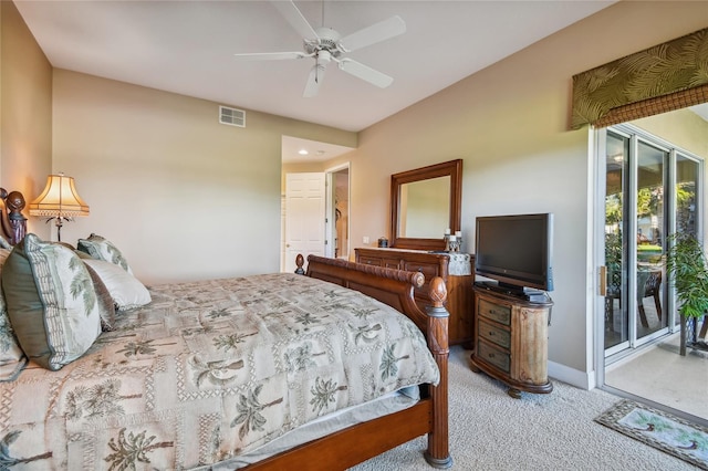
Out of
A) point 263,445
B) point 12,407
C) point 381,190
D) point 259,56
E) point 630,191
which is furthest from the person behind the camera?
point 381,190

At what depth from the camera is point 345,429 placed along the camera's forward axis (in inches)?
53.3

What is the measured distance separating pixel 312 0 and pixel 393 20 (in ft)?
2.65

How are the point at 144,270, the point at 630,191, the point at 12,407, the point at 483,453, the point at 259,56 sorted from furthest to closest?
the point at 144,270 > the point at 630,191 > the point at 259,56 > the point at 483,453 > the point at 12,407

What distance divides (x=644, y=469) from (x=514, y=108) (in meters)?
2.71

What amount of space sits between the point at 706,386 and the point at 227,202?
504 cm

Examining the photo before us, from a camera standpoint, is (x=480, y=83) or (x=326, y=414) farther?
(x=480, y=83)

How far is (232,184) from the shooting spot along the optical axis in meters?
4.11

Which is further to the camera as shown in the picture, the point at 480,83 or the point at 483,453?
the point at 480,83

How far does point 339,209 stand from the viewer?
7668 millimetres

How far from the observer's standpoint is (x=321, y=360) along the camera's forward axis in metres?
1.28

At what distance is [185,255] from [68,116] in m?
1.87

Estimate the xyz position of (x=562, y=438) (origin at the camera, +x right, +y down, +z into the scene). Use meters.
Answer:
(1.24, 1.21, 1.81)

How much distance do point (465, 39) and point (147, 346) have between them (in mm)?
3086

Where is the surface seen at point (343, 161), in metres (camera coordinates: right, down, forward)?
(-0.19, -1.33, 5.51)

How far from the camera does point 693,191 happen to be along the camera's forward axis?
3.32 m

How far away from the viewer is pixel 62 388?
925 millimetres

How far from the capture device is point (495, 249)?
2.71m

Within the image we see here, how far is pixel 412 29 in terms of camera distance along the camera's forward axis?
2.46m

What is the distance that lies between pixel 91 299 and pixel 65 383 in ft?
1.14

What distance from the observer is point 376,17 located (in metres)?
2.35

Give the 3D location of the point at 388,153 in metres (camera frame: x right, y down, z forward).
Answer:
(0.51, -1.21, 4.49)

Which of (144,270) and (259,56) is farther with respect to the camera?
(144,270)
